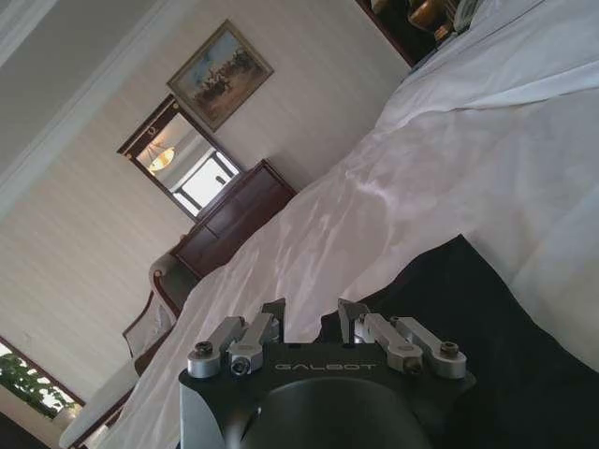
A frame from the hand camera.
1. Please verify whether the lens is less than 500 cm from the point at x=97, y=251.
yes
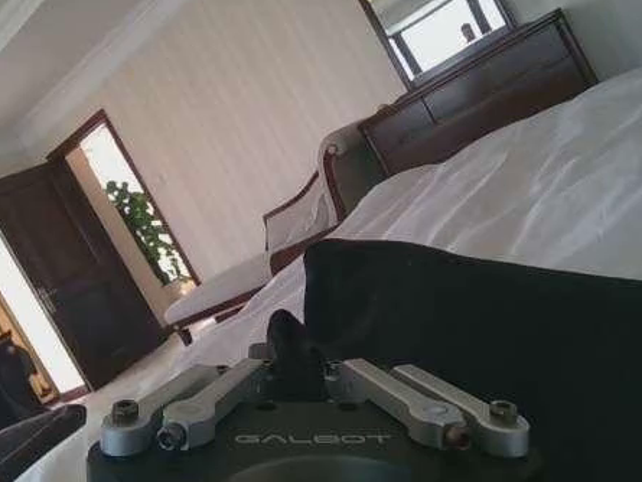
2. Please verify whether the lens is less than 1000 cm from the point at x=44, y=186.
yes
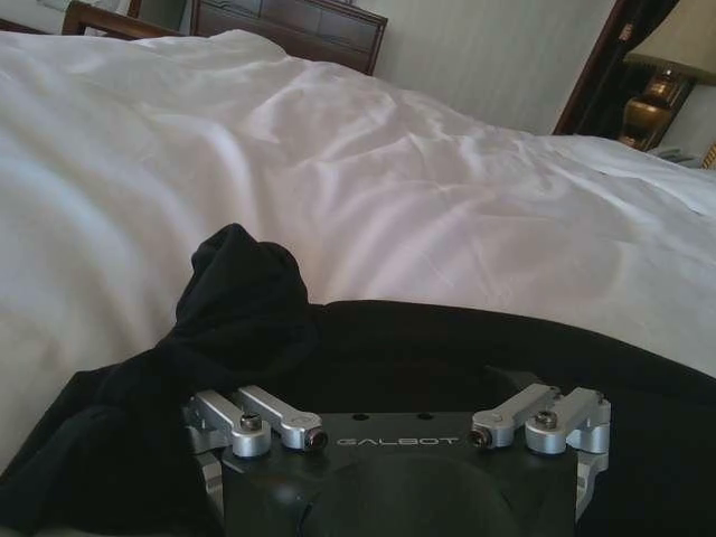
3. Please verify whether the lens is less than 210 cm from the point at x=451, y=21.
no
